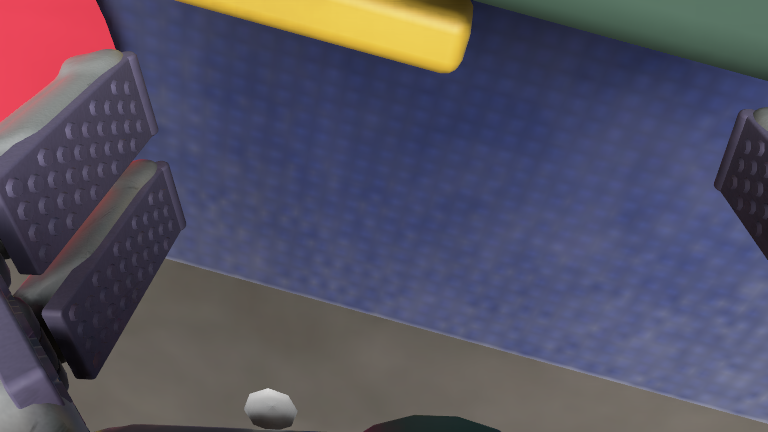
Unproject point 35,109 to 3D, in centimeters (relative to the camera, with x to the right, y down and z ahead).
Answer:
(-5.8, -1.8, 10.1)

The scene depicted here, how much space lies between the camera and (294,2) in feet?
0.423

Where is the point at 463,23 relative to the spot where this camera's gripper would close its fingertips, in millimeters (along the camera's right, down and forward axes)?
(6, -25, -4)

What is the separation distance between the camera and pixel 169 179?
0.138 metres

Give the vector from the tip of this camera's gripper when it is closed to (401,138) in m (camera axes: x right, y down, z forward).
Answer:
(-0.005, -0.012, 0.083)

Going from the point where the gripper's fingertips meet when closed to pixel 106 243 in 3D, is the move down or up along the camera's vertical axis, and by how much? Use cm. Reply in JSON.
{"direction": "down", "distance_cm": 2.0}

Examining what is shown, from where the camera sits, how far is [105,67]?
0.115 meters

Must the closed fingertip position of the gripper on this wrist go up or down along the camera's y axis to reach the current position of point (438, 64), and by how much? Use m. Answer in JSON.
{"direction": "up", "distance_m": 0.018}

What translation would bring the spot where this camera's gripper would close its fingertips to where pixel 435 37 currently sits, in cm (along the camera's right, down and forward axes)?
(0.0, -2.3, -0.3)

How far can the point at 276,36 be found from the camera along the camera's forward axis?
0.657ft

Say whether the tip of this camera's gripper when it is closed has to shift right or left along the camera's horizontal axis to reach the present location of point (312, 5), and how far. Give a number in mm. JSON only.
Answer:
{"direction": "left", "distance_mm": 26}

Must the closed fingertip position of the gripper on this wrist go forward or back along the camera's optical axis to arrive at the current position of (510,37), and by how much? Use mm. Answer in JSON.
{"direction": "forward", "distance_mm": 57}

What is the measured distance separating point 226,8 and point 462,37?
0.169ft

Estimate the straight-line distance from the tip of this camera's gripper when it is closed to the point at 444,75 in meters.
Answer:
0.075

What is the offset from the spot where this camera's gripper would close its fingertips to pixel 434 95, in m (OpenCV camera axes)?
(0.006, -0.025, 0.072)

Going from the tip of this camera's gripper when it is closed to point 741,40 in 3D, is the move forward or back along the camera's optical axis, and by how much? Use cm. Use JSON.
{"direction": "back", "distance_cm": 2.1}

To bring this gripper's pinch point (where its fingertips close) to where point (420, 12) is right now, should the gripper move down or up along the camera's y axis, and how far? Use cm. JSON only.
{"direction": "up", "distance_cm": 2.7}

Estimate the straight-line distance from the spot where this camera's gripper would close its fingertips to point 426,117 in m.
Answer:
0.079
